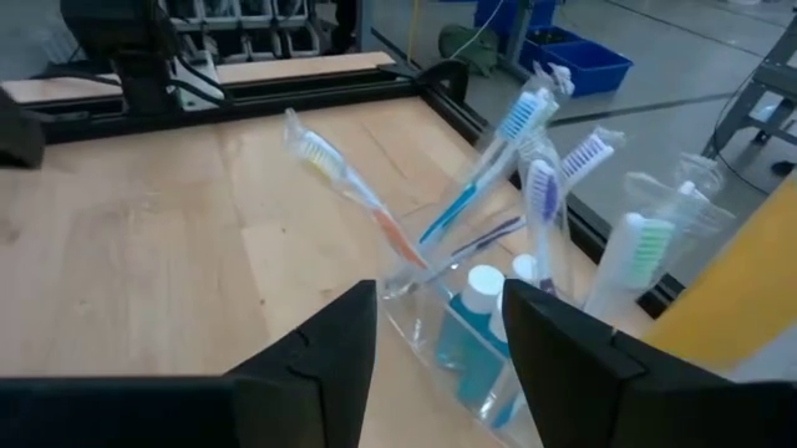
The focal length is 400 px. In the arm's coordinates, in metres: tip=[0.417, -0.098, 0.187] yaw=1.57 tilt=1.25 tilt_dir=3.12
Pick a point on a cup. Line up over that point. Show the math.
Cup: at (463, 326)
Going straight down, the gripper lands: below the picture
Error right in the picture ≈ 0.036 m
Error up in the picture ≈ 0.080 m
Picture right, in the arm's axes = (cos(yaw), sin(yaw)) = (cos(1.57), sin(1.57)) = (0.001, 1.000)
Picture up, in the arm's axes = (-sin(yaw), cos(yaw)) = (-1.000, 0.001)
Move = error right · picture right + error up · picture up = 0.036 · (0.001, 1.000) + 0.080 · (-1.000, 0.001) = (-0.080, 0.036) m
New position = tip + move = (0.417, -0.098) + (-0.080, 0.036) = (0.337, -0.062) m
Distance to move = √((-0.080)² + 0.036²) = 0.088 m
Already lined up (within 0.02 m)? 0.088 ≥ 0.02, so no
